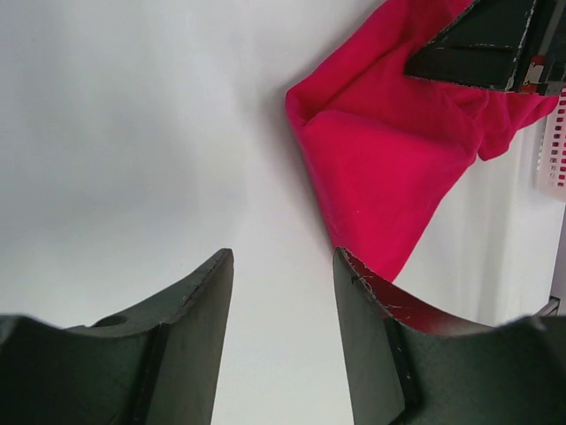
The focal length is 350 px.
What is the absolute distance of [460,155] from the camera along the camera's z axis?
27.6cm

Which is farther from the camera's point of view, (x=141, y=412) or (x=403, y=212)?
(x=403, y=212)

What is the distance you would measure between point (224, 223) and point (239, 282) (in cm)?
4.1

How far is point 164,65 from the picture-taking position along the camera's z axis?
17.0 cm

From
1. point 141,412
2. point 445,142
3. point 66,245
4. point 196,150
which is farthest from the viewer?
point 445,142

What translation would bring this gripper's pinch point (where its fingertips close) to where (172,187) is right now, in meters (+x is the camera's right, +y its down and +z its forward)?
(-0.059, -0.033, 0.034)

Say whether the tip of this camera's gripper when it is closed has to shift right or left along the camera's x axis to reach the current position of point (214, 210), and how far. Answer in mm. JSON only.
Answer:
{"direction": "left", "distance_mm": 40}

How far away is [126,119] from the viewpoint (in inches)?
6.46

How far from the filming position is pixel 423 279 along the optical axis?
0.356m

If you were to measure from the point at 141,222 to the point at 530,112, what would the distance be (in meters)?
0.424

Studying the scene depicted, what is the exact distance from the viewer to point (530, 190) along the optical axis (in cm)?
48.8

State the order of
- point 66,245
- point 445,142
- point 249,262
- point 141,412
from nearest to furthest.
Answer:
point 141,412
point 66,245
point 249,262
point 445,142

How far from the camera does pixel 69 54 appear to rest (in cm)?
14.7

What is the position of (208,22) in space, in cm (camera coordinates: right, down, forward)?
(-4.1, -10.0, 17.9)

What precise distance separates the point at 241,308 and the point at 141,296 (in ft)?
0.218

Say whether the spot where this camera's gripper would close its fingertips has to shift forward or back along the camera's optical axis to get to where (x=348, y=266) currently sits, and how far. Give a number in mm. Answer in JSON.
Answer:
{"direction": "back", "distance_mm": 30}

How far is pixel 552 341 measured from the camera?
34mm

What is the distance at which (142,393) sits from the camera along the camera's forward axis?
6.3cm

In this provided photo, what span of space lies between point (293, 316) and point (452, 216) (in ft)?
0.723

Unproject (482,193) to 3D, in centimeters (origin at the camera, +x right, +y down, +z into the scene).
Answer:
(22.9, -2.6, 40.0)

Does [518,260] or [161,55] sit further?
[518,260]

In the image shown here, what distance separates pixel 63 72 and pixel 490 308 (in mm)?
545

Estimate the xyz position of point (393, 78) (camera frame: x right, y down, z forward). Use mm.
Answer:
(79, -101, 253)

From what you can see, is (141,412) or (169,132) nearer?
(141,412)

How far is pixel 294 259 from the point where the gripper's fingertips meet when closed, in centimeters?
9.7

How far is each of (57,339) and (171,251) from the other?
153 millimetres

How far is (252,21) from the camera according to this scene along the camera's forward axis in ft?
0.635
